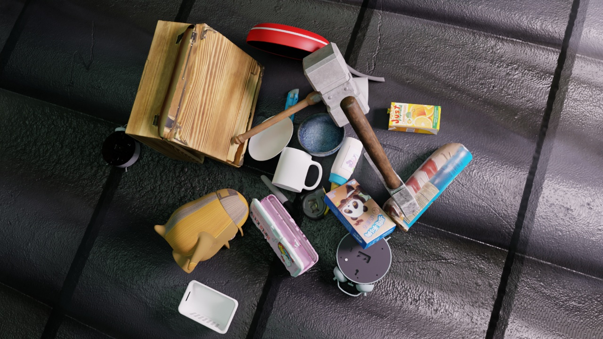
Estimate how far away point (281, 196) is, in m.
1.06
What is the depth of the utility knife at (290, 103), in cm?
110.5
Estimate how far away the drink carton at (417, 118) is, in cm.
104.3
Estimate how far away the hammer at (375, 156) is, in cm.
89.2
